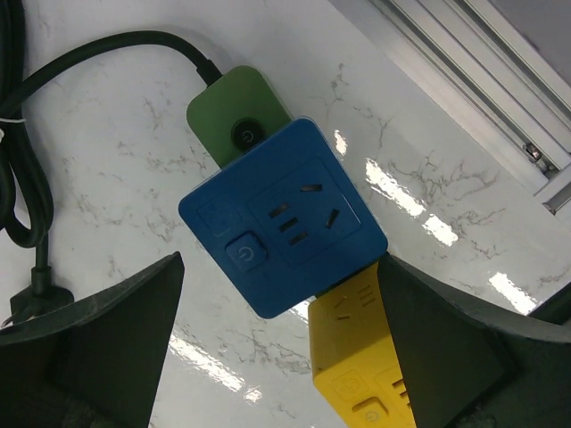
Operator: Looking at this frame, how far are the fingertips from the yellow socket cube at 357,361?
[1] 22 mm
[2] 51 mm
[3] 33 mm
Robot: [2] 51 mm
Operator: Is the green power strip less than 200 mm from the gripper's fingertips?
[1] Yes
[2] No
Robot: [1] Yes
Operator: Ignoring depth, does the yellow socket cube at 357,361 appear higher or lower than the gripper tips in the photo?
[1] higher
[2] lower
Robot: [2] lower
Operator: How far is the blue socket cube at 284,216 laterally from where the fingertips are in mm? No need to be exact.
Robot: Right by 2 mm.
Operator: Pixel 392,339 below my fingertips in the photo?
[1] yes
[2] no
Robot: [1] yes
